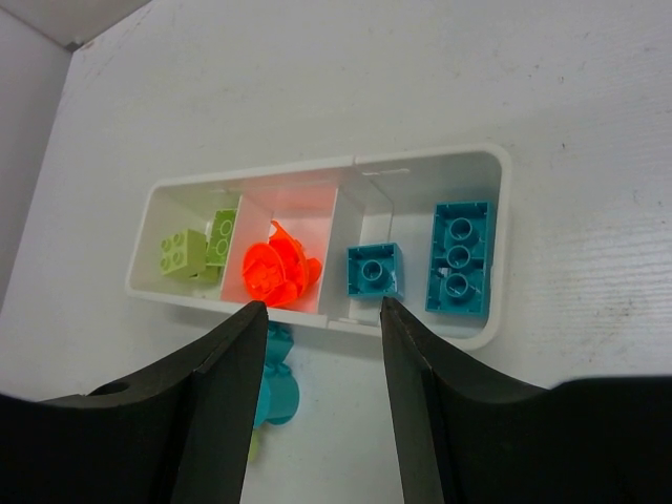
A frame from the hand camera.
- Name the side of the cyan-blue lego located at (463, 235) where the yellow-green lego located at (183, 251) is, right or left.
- Left
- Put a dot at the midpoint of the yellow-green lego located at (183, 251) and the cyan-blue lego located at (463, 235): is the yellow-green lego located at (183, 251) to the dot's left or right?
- Left
